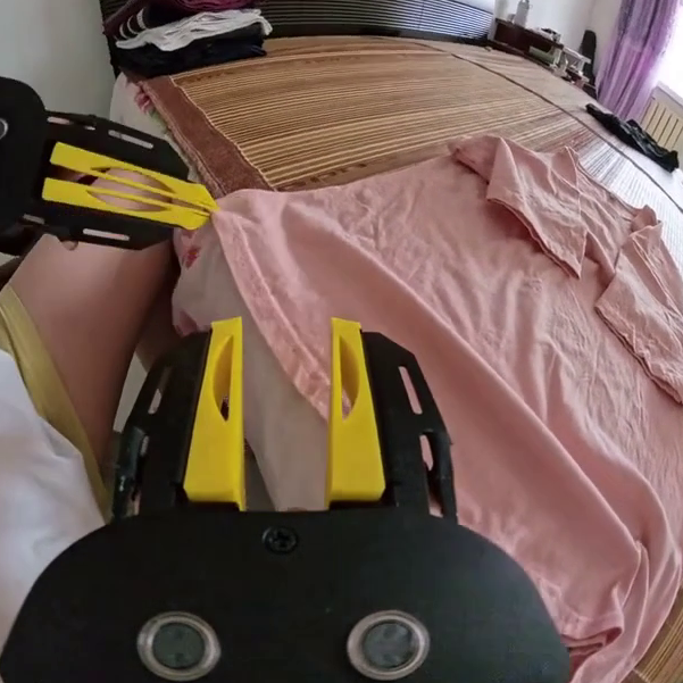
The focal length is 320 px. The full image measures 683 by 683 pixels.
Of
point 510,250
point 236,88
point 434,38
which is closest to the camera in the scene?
point 510,250

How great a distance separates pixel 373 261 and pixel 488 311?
0.118 meters

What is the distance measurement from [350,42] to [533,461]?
3.980ft

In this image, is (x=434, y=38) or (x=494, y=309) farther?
(x=434, y=38)

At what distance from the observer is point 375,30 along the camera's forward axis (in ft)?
3.454

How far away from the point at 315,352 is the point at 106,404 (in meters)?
0.255

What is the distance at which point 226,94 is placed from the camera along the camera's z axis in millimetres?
448

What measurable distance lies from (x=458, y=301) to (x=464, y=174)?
0.230m

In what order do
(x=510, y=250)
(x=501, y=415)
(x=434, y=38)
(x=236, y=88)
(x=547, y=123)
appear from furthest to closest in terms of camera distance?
(x=434, y=38) > (x=547, y=123) > (x=236, y=88) > (x=510, y=250) > (x=501, y=415)

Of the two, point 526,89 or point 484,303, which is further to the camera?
point 526,89

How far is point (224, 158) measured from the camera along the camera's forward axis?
13.86 inches

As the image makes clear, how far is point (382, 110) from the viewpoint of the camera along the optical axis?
1.606ft

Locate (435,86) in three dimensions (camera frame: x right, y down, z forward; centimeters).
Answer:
(26.3, -60.7, 61.9)

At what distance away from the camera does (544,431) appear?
238mm

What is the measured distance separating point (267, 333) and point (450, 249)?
0.205 m

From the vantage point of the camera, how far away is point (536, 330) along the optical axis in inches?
11.31

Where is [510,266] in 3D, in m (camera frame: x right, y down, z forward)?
(0.186, -0.073, 0.320)

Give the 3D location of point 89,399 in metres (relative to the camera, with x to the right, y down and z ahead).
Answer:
(-0.260, 0.073, 0.270)

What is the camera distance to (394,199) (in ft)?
1.133

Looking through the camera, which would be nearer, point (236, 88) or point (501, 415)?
point (501, 415)

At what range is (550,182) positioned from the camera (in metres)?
0.408

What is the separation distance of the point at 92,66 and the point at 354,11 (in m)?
1.129

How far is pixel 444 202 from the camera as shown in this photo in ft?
1.170
